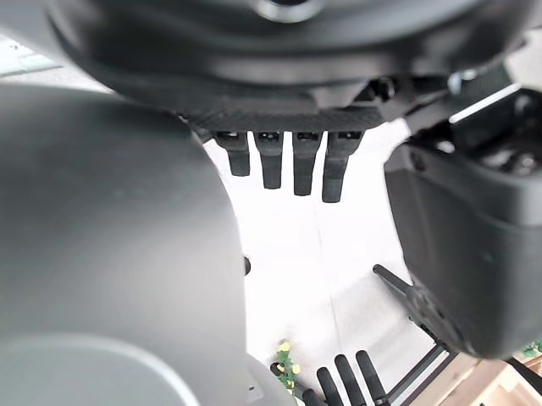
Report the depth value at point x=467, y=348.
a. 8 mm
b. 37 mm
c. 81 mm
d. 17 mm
c
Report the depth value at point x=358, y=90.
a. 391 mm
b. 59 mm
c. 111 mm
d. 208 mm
b
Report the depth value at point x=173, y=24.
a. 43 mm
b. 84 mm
a
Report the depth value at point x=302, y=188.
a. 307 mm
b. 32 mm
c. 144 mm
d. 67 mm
c
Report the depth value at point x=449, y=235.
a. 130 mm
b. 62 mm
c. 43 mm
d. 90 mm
b
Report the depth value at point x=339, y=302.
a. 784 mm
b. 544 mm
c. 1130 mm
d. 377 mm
a
